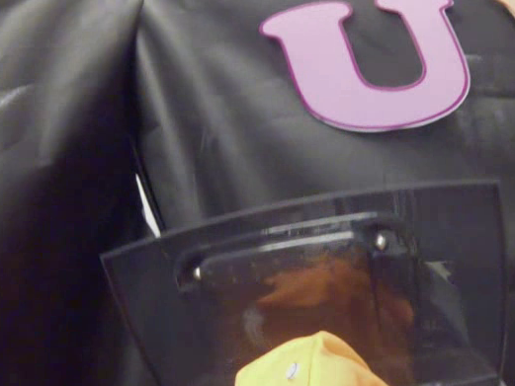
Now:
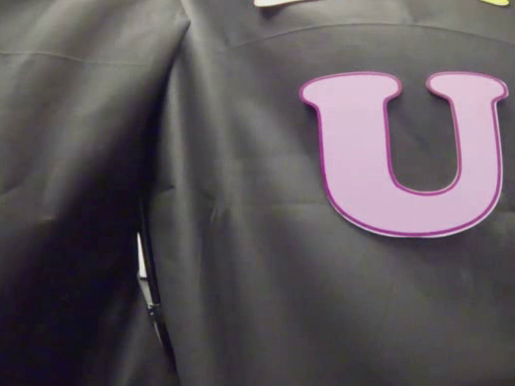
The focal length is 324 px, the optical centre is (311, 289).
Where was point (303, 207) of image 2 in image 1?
[286, 121]
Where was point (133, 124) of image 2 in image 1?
[111, 83]
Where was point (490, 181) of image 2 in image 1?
[457, 71]
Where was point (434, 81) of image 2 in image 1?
[381, 0]
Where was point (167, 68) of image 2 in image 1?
[132, 36]
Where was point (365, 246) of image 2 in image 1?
[352, 144]
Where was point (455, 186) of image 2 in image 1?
[424, 79]
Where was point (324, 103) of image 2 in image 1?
[283, 32]
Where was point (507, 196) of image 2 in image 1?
[478, 84]
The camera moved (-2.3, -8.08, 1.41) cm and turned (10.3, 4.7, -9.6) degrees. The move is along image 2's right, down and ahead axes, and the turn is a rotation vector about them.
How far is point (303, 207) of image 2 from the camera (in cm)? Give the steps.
In image 1: (286, 121)
Lens distortion: too large to triangulate
Depth by eye ≈ 46.8 cm
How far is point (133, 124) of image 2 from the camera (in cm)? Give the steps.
In image 1: (111, 83)
Lens distortion: too large to triangulate
Depth by eye ≈ 31.3 cm
